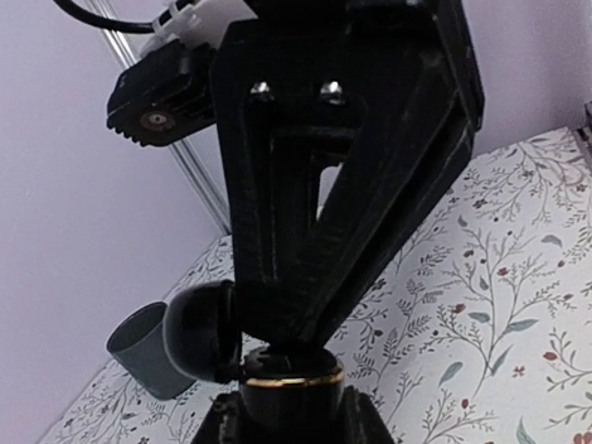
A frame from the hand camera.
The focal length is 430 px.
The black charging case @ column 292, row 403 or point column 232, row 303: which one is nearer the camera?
the black charging case @ column 292, row 403

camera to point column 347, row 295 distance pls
roughly 10.9 centimeters

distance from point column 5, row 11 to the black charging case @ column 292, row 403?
roughly 85.0 centimeters

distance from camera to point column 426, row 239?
roughly 49.4 centimeters

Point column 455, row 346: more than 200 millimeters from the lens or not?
yes

